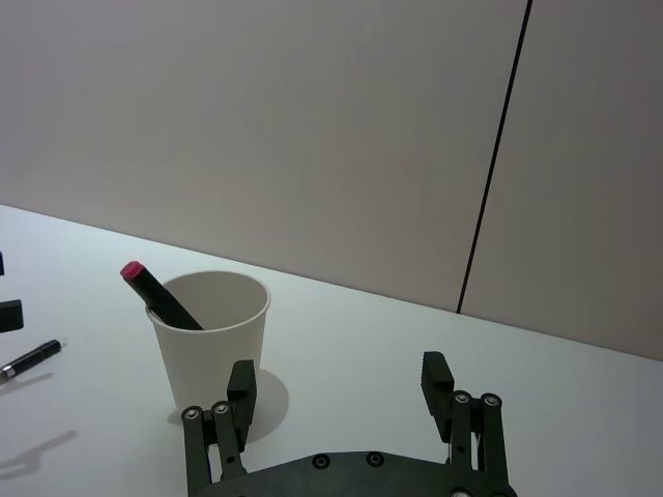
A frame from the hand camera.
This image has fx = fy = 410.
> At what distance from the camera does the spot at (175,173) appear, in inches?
The depth is 22.5 inches.
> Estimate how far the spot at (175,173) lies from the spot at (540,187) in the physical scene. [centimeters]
It comes to 46.4 centimeters.
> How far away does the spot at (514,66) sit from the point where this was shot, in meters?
Depth: 0.400 meters.
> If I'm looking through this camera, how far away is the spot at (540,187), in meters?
It's roughly 0.430 meters from the lens.
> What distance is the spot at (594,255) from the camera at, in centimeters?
43.6 centimeters.
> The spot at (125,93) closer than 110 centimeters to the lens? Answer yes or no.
yes
